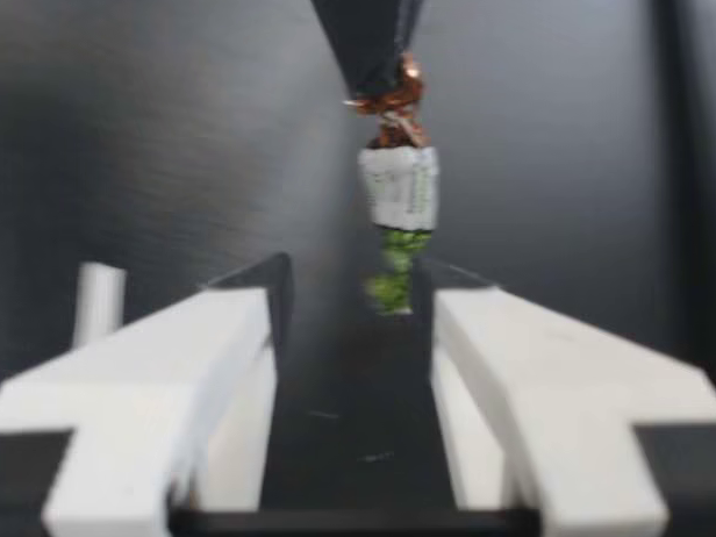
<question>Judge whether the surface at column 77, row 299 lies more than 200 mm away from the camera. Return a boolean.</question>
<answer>true</answer>
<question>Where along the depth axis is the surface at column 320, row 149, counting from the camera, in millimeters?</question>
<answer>About 398 mm from the camera.</answer>
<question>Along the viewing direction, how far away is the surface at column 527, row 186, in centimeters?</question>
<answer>Close to 45.9 cm.</answer>
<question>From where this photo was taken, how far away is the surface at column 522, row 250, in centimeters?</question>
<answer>The camera is 44.4 cm from the surface at column 522, row 250.</answer>
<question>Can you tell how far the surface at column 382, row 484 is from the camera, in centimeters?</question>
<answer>Somewhere near 36.2 cm.</answer>
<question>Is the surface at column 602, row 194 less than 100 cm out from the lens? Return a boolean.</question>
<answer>true</answer>
